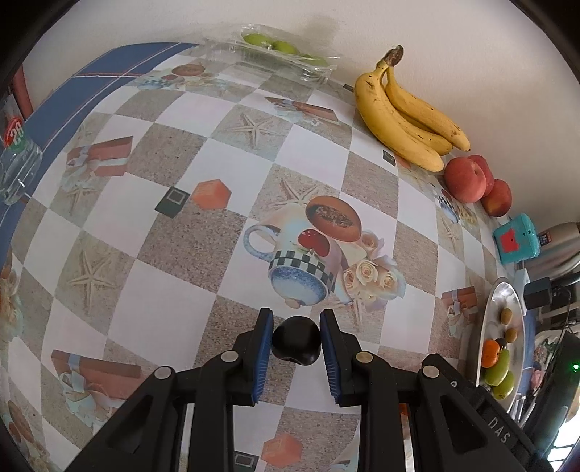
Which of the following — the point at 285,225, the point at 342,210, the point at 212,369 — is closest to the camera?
the point at 212,369

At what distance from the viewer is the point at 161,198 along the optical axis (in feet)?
0.487

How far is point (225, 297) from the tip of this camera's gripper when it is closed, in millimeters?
48

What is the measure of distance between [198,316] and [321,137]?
20.8 centimetres

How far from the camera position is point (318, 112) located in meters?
0.237

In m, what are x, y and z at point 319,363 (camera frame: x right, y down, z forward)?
(0.019, 0.078, 0.147)

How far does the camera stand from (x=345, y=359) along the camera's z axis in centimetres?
8.0

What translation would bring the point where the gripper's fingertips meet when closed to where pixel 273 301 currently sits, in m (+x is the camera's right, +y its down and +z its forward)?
(-0.014, -0.003, 0.022)

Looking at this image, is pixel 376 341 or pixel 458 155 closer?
pixel 376 341

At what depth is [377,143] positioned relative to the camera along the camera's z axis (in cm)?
24.8

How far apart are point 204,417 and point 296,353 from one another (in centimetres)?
6.5

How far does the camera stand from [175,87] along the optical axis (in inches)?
7.27

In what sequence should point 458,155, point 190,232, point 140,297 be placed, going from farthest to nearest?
point 458,155
point 190,232
point 140,297

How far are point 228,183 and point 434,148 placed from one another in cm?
29.3

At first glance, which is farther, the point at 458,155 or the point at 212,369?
the point at 458,155

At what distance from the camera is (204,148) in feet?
0.561

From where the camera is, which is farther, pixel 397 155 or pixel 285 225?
pixel 397 155

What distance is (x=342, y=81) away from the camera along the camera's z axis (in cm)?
29.5

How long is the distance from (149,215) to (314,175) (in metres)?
0.146

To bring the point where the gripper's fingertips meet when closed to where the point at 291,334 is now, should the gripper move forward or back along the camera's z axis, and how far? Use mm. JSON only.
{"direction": "back", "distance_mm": 21}

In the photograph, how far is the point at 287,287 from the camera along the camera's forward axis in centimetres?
15.8

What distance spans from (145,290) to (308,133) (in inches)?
8.29

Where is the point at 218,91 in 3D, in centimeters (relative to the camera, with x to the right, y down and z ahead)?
(-8.9, -19.3, 19.9)

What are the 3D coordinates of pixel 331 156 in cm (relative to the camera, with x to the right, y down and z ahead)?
(3.8, -10.1, 20.9)

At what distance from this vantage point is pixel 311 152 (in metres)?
0.203

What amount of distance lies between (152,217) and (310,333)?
139mm

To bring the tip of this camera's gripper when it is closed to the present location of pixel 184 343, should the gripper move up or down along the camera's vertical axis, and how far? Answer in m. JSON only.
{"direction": "down", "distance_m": 0.023}
